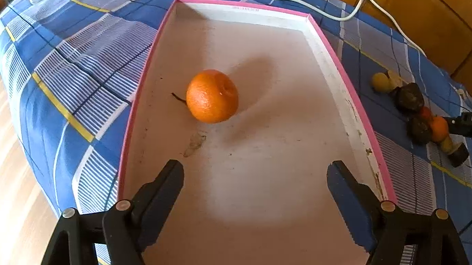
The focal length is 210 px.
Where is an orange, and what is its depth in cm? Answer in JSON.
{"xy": [211, 94], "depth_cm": 14.1}
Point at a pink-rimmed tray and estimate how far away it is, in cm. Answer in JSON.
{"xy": [255, 232], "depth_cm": 12.1}
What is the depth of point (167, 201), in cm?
8.3
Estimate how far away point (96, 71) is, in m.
0.171
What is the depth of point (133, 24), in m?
0.235
